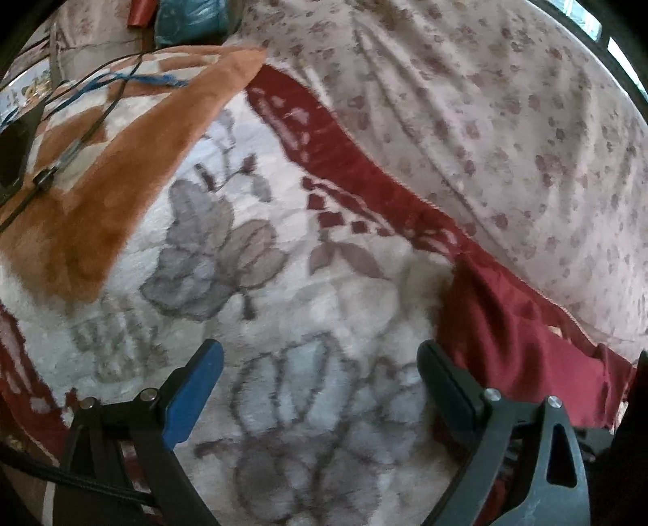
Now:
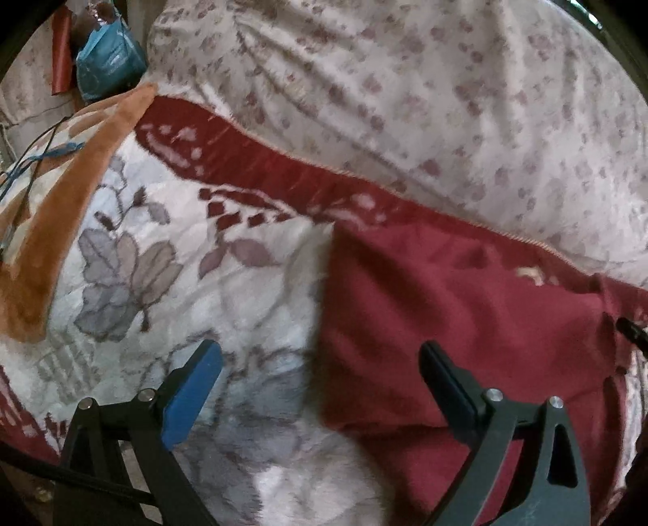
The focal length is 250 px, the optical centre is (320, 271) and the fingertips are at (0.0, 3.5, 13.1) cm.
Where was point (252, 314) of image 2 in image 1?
[374, 324]
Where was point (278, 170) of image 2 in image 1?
[375, 181]
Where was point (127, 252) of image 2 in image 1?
[221, 221]
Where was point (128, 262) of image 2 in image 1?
[220, 232]
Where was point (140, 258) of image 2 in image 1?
[233, 231]
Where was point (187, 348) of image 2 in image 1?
[302, 348]
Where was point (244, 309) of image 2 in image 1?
[365, 317]
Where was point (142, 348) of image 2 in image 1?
[244, 339]
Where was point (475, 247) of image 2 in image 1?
[526, 300]
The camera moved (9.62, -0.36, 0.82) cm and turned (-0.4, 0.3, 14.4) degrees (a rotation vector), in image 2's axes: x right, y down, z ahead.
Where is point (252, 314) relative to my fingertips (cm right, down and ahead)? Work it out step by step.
In image 1: (374, 324)
Lens distortion: small
Corrected for the turn = (374, 324) rotated by (0.4, -0.3, -14.4) degrees = (384, 307)
Parallax in x = 384 − 252 = 132 px
Pixels from centre = 384 − 320 = 64 px
Depth = (focal length × move right − pixels from centre × move ahead) ÷ parallax = (250 × 9.62 − 64 × 0.82) ÷ 132 = (2405 − 52.48) ÷ 132 = 2352.52 ÷ 132 = 17.8 cm
Right of the camera ≈ -5.0 cm
Down from the camera ≈ 3.2 cm
Offset = (right, down, depth) − fingertips = (-5.0, 3.2, 17.8) − (0.0, 3.5, 13.1) = (-5.0, -0.3, 4.7) cm
Would closing now pinch that exact spot? no
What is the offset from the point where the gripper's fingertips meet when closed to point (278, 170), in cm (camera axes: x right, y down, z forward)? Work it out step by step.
In image 1: (375, 181)
Lens distortion: too large to triangulate
Depth ≈ 31.0 cm
Right of the camera ≈ -5.7 cm
Down from the camera ≈ -13.5 cm
Offset = (right, down, depth) − fingertips = (-5.7, -13.5, 31.0) − (0.0, 3.5, 13.1) = (-5.7, -17.0, 17.9) cm
Would closing now pinch that exact spot? no
